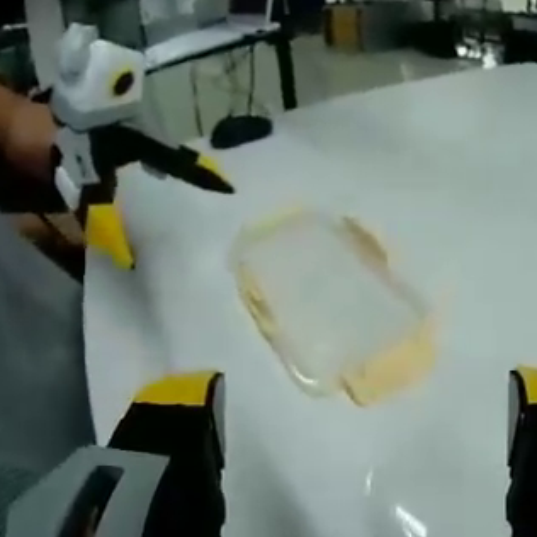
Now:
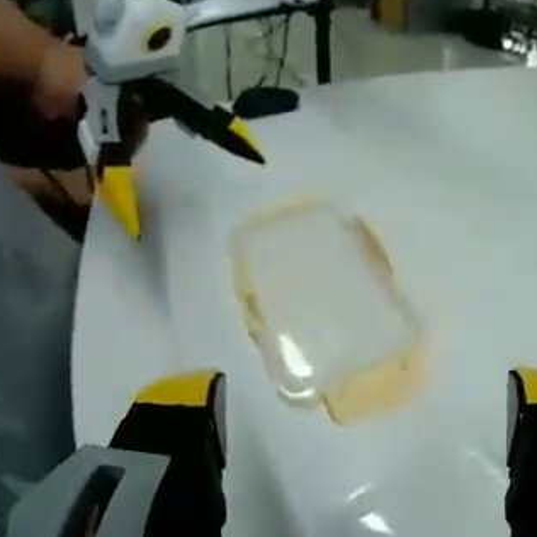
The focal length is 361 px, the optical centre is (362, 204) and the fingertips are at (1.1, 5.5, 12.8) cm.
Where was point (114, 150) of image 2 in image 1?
[95, 190]
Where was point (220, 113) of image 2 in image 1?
[185, 151]
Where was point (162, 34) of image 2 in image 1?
[125, 79]
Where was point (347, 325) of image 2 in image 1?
[354, 315]
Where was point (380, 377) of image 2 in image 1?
[397, 357]
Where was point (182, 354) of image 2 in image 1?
[181, 365]
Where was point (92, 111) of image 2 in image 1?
[67, 158]
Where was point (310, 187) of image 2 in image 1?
[297, 201]
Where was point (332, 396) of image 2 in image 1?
[351, 380]
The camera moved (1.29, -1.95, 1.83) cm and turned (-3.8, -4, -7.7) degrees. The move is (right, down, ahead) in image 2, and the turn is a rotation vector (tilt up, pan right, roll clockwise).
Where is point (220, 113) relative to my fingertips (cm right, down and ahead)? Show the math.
Match in image 1: (185, 151)
Lens distortion: too large to triangulate
Depth by eye ≈ 29.5 cm
Right of the camera ≈ -12.6 cm
Down from the camera ≈ -8.1 cm
Offset = (right, down, depth) − fingertips = (-12.6, -8.1, 29.5) − (1.1, 5.5, 12.8) = (-13.7, -13.6, 16.7) cm
Would the fingertips close on that exact spot? no
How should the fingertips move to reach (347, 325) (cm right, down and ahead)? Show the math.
Match in image 1: (354, 315)
Lens distortion: small
With the camera's turn undone = (354, 315) rotated by (3.8, 4, 7.7) degrees = (366, 289)
Parallax in y = 289 − 325 = -36 px
Pixels from centre = 289 − 204 = 85 px
Depth = (focal length × move down − pixels from centre × move ahead) ÷ parallax = (361 × (-1.95) − 85 × 1.83) ÷ (-36) = (-703.95 − 155.55) ÷ (-36) = -859.5 ÷ (-36) = 23.9 cm
Right of the camera ≈ -1.0 cm
Down from the camera ≈ 8.4 cm
Offset = (right, down, depth) − fingertips = (-1.0, 8.4, 23.9) − (1.1, 5.5, 12.8) = (-2.1, 2.9, 11.1) cm
Would the fingertips close on that exact spot? no
